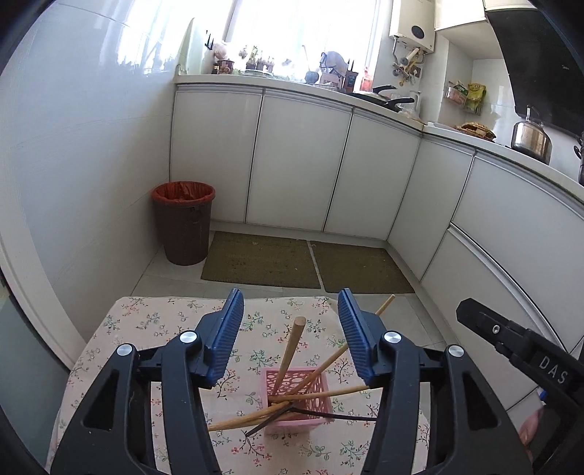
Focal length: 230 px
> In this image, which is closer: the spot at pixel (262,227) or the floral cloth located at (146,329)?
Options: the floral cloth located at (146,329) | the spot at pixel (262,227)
the floral cloth located at (146,329)
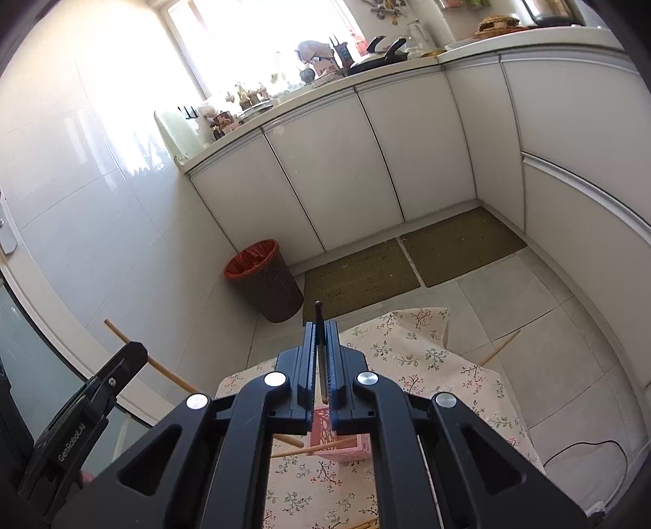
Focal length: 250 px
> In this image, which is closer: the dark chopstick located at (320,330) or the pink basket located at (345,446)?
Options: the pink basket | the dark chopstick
the dark chopstick
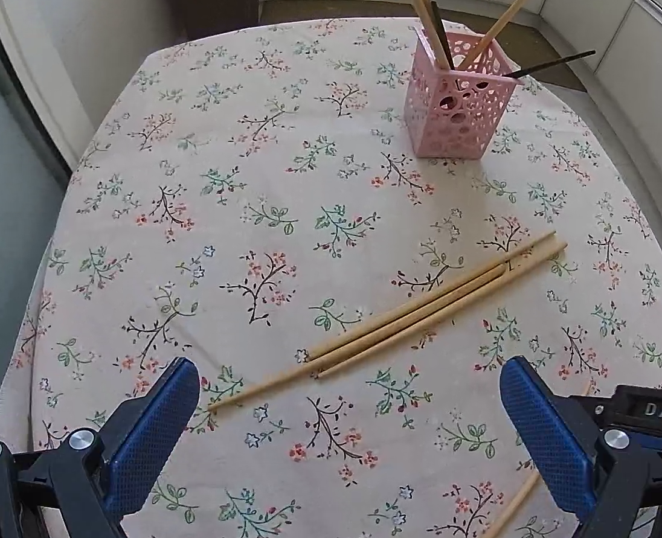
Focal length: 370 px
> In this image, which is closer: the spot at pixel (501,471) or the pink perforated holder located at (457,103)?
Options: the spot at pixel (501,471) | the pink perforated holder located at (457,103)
the spot at pixel (501,471)
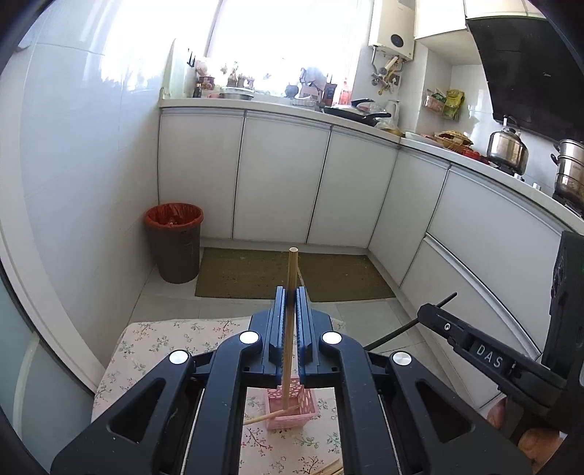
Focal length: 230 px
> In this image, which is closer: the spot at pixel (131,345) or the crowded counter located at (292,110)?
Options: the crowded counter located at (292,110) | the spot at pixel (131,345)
the spot at pixel (131,345)
